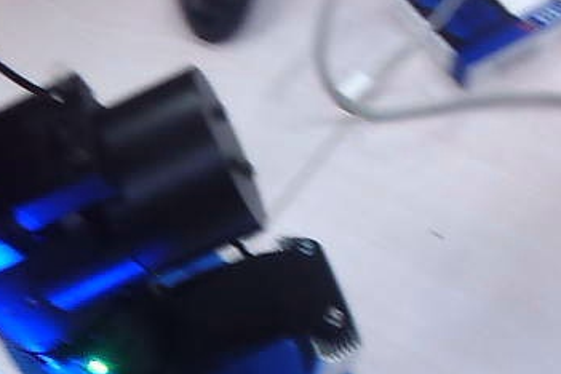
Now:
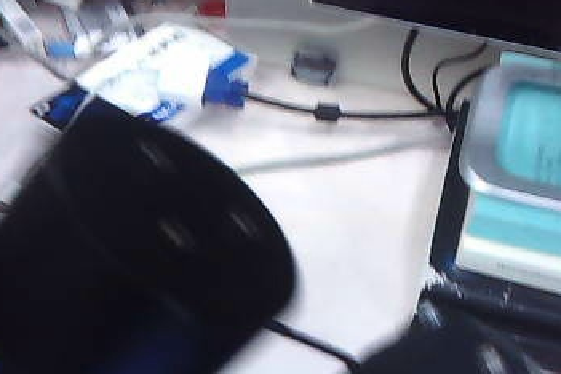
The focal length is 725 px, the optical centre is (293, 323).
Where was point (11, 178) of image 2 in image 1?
[356, 66]
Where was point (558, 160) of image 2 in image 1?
out of view
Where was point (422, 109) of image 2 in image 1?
out of view
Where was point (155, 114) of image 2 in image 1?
[539, 14]
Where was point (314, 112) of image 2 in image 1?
out of view
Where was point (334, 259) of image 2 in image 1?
out of view
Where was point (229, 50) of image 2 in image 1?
out of view
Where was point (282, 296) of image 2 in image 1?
moved
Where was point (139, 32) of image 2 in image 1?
out of view
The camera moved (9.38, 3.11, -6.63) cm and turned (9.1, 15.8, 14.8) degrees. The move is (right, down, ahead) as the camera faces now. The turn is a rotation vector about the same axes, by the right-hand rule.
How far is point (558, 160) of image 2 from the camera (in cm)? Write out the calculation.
In image 1: out of view, so can't triangulate
Depth ~ 51.0 cm
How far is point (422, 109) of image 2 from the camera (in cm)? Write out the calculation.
In image 1: out of view, so can't triangulate
Depth ~ 67.6 cm
